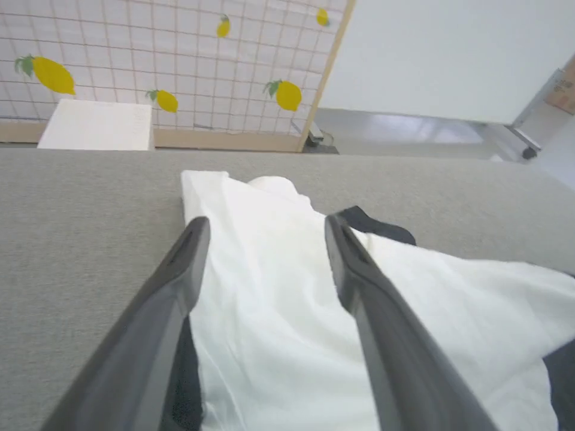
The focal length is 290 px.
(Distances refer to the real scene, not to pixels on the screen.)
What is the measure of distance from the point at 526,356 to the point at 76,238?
0.367 meters

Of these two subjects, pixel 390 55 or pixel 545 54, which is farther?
pixel 545 54

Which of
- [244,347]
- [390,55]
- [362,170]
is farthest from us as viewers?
[390,55]

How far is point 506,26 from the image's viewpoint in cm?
108.4

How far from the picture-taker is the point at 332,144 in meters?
1.105

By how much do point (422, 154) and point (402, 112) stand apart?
7.60 inches

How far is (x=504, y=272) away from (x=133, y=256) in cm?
30.5

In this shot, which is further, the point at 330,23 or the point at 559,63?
the point at 559,63

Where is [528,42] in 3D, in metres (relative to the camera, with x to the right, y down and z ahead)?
(0.926, -0.664, 1.166)

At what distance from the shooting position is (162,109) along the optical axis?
76.2cm

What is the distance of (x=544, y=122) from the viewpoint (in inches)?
72.84

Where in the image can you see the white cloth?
[262,312]

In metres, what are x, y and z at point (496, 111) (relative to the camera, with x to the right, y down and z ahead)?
(0.955, -0.479, 1.420)

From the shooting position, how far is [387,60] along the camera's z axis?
105.7 cm

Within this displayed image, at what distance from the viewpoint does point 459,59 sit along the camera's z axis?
3.745 feet

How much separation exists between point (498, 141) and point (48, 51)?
1819 mm

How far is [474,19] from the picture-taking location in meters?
1.029

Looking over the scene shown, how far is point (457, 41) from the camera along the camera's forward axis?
107.6 cm
